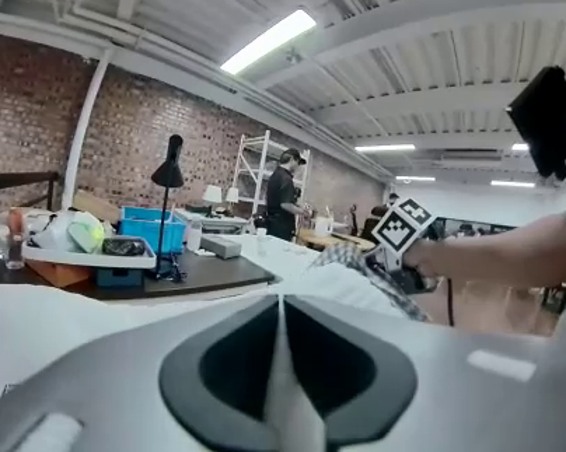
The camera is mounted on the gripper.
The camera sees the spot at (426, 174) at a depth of 520.0 centimetres.
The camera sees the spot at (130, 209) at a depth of 105.0 centimetres.
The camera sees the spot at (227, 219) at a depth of 247.9 centimetres.
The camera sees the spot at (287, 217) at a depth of 202.6 centimetres.
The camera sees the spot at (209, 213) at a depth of 225.8 centimetres.
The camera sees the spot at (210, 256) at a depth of 101.6 centimetres.
